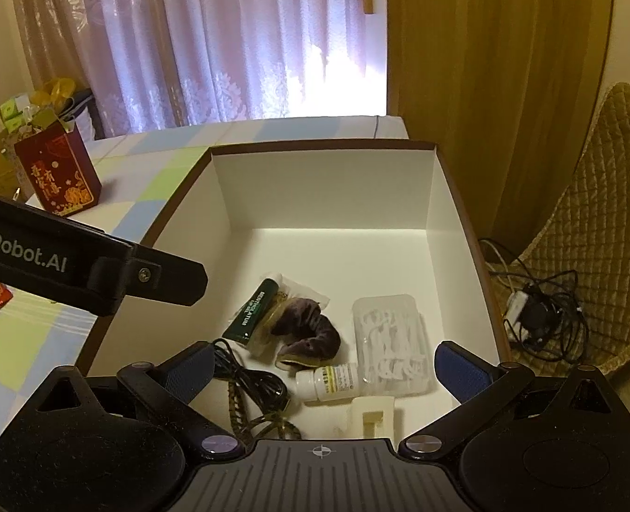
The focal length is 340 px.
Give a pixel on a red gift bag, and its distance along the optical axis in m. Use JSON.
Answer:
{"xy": [59, 171], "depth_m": 0.450}

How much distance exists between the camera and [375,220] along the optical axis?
0.403m

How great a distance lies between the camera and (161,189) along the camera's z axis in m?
0.534

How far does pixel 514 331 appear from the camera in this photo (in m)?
0.579

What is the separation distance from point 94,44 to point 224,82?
740mm

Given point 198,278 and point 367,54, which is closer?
point 198,278

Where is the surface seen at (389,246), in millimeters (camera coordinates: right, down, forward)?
(84, -11, 391)

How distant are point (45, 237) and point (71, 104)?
1.766m

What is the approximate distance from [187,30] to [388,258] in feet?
4.816

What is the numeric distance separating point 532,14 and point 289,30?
1073 mm

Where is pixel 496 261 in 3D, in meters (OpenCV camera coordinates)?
(0.470, 0.012, 0.817)

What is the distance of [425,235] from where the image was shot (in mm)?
399

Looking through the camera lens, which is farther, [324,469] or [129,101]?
[129,101]

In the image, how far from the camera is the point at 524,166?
2.312 ft

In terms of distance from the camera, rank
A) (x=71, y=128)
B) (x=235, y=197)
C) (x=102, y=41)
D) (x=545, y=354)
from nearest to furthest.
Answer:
(x=235, y=197) → (x=71, y=128) → (x=545, y=354) → (x=102, y=41)

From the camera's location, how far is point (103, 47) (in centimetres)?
124.6

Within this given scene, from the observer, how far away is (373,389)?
0.249 meters

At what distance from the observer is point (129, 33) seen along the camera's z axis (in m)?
1.196
